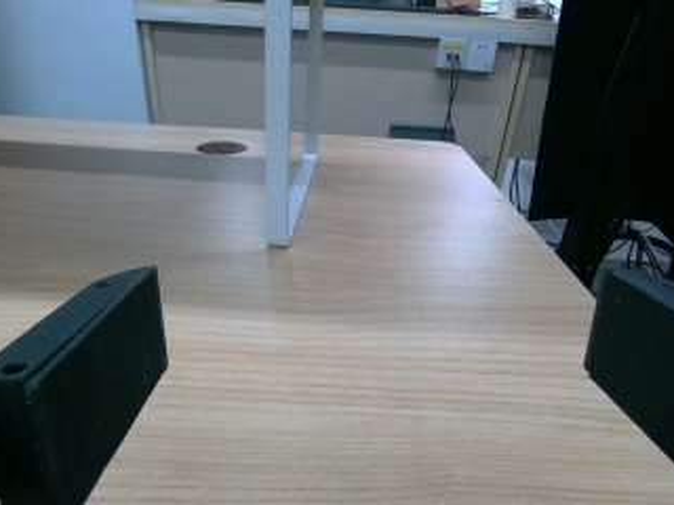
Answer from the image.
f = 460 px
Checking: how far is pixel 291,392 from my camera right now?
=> 19.6 cm
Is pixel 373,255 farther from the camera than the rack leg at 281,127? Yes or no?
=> Yes
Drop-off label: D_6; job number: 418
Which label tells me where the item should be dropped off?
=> D_6
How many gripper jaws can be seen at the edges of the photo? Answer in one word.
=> Two
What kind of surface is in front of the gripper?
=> A light wood-grain tabletop
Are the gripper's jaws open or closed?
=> The gripper's jaws are wide open.
